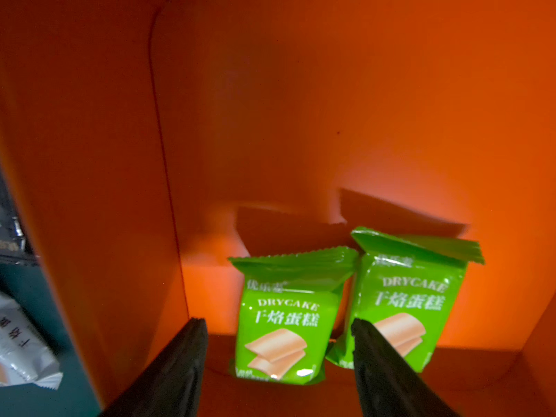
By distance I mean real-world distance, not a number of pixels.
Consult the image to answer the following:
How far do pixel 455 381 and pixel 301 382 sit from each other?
0.310ft

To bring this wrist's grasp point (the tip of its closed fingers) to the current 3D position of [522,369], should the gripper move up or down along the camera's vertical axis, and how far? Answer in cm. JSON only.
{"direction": "down", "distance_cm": 3.2}

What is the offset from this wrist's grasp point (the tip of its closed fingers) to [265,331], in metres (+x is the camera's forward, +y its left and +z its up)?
(0.013, 0.007, -0.005)

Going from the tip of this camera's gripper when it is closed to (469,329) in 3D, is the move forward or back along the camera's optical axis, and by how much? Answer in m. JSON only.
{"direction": "forward", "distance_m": 0.026}

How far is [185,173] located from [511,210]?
139 mm

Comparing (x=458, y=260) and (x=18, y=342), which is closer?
(x=458, y=260)

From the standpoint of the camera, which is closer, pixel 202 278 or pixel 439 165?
pixel 439 165

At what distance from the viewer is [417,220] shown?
10.1 cm

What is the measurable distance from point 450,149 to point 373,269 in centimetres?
5.4

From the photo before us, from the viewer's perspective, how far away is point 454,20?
0.074 m

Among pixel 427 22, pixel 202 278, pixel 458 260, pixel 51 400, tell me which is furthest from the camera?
pixel 51 400

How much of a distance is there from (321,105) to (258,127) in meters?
0.025

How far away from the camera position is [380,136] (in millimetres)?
89

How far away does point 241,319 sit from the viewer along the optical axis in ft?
0.356

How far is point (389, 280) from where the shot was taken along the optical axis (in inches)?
3.92

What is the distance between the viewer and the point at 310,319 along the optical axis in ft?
0.351

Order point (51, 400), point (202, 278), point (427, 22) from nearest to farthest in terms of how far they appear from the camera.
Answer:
point (427, 22), point (202, 278), point (51, 400)

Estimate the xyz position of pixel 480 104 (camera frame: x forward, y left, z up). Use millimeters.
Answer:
(83, -73, 35)

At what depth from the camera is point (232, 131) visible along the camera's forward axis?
0.304 feet

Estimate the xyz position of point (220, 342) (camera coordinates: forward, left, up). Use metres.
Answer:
(0.137, 0.034, -0.072)

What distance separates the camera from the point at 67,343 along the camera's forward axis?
148mm

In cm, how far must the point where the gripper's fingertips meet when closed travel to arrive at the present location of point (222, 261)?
4.2

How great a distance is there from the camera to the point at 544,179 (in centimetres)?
9.1

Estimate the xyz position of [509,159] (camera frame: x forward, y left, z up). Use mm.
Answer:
(89, -90, 18)

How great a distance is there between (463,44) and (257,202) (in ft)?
0.297

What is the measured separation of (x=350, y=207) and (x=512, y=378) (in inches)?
5.34

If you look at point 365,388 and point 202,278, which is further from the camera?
point 202,278
